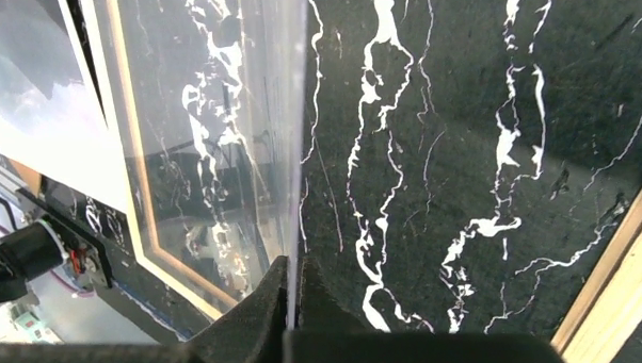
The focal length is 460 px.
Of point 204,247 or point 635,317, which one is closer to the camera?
point 635,317

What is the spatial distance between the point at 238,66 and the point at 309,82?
51 millimetres

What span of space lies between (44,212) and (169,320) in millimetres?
235

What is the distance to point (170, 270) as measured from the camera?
420mm

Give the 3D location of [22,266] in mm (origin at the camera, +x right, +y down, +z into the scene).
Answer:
(-346, 99, 525)

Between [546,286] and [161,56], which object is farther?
[161,56]

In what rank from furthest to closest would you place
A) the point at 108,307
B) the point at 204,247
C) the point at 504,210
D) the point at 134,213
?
the point at 108,307 > the point at 134,213 > the point at 204,247 > the point at 504,210

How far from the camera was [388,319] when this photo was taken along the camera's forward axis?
0.889 ft

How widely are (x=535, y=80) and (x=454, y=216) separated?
71 mm

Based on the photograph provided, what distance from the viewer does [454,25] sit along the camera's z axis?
0.18 metres

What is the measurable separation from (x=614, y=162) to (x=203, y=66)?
8.56 inches

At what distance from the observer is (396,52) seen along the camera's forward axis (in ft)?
0.66

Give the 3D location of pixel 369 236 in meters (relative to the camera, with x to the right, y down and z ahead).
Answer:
(0.027, 0.031, 0.252)

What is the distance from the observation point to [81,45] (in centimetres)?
35.2

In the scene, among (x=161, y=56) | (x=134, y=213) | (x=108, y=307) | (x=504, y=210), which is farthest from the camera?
(x=108, y=307)

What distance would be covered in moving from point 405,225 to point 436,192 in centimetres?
2.8

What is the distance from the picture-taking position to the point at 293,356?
0.04 m

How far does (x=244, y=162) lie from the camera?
293mm

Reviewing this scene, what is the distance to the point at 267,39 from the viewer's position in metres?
0.24

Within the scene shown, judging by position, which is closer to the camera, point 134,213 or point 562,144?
point 562,144

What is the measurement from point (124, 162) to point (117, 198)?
5.5 cm

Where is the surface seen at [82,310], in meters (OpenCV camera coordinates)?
(-0.360, 0.195, 0.682)

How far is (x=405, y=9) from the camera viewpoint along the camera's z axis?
0.621 ft
